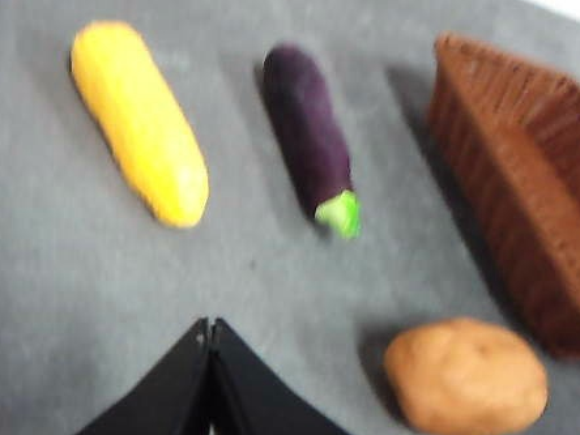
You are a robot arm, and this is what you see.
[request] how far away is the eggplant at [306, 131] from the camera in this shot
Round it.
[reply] Approx. 0.38 m.
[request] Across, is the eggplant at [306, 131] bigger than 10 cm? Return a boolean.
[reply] False
